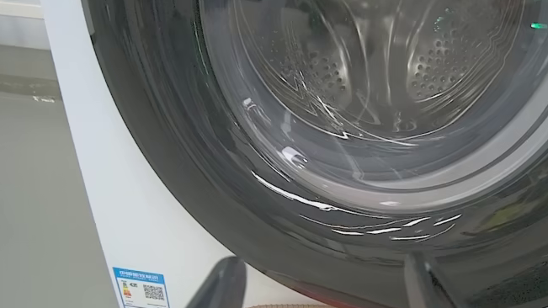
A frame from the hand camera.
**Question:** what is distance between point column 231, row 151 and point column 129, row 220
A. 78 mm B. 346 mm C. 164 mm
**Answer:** C.

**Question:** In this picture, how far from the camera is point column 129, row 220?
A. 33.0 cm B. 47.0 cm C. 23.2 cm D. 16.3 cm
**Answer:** B.

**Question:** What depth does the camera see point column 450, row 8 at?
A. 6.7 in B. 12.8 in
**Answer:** B.

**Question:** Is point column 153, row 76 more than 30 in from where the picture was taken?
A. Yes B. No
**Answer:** B.

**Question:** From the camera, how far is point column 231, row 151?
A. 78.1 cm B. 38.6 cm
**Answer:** B.

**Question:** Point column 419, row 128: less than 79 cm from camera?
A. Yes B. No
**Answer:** A.

